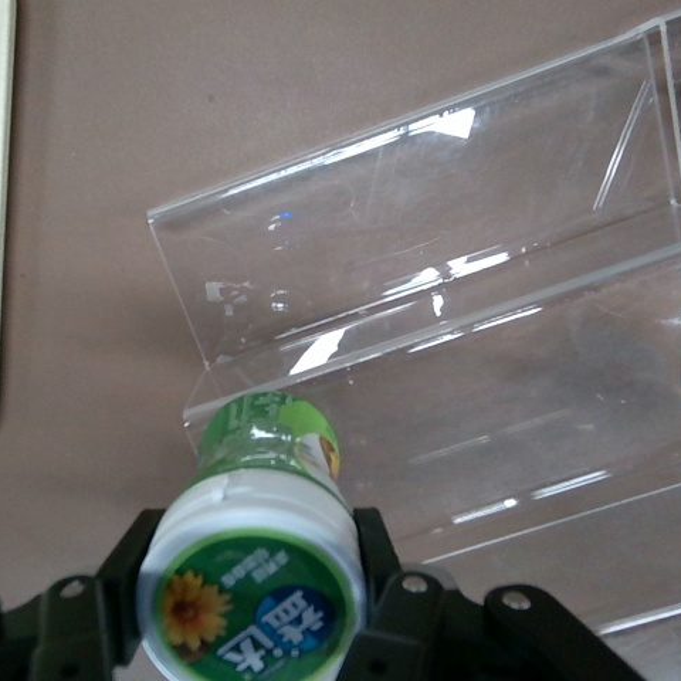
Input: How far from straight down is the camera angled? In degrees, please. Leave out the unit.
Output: 12
